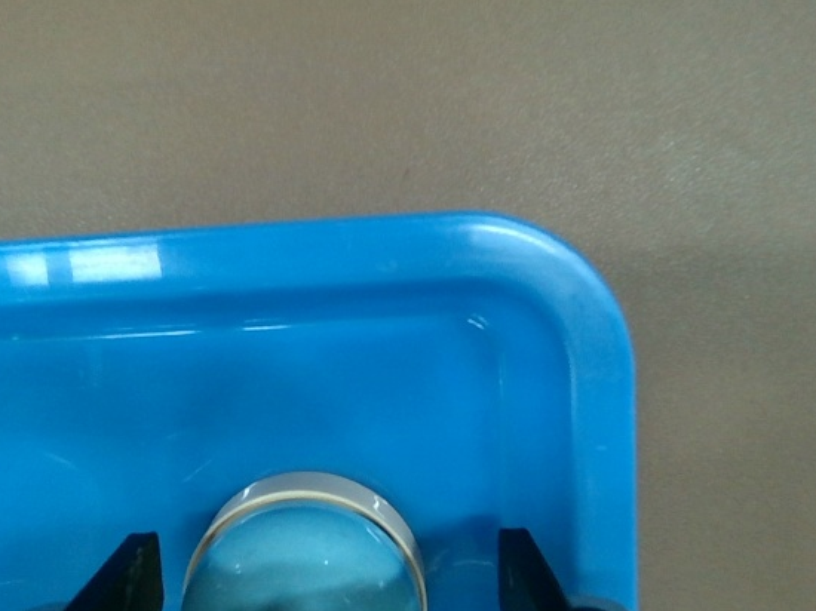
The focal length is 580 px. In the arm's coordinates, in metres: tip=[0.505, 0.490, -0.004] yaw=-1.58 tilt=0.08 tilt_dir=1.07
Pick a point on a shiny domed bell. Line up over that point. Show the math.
Shiny domed bell: at (310, 559)
Going straight down, the gripper lands at: (329, 540)
Error right in the image ≈ 0.000 m
Error up in the image ≈ 0.010 m (measured parallel to the ground, though from here the point appears below the landing spot)
Image right, in the arm's axes = (cos(yaw), sin(yaw)) = (cos(-1.58), sin(-1.58)) = (-0.009, -1.000)
Image up, in the arm's axes = (-sin(yaw), cos(yaw)) = (1.000, -0.009)
Move = error right × image right + error up × image up = 0.000 × (-0.009, -1.000) + 0.010 × (1.000, -0.009) = (0.010, 0.000) m
New position = tip + move = (0.505, 0.490) + (0.010, 0.000) = (0.515, 0.490) m
Distance to move = √(0.010² + 0.000²) = 0.010 m
Already lined up (within 0.02 m)? 0.010 < 0.02, so yes
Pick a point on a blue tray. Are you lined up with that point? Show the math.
Blue tray: at (334, 242)
Going straight down, the gripper lands at: (329, 540)
Error right in the image ≈ 0.007 m
Error up in the image ≈ 0.081 m
Image right, in the arm's axes = (cos(yaw), sin(yaw)) = (cos(-1.58), sin(-1.58)) = (-0.009, -1.000)
Image up, in the arm's axes = (-sin(yaw), cos(yaw)) = (1.000, -0.009)
Move = error right × image right + error up × image up = 0.007 × (-0.009, -1.000) + 0.081 × (1.000, -0.009) = (0.081, -0.008) m
New position = tip + move = (0.505, 0.490) + (0.081, -0.008) = (0.586, 0.482) m
Distance to move = √(0.081² + (-0.008)²) = 0.081 m
Lined up (within 0.02 m)? 0.081 ≥ 0.02, so no
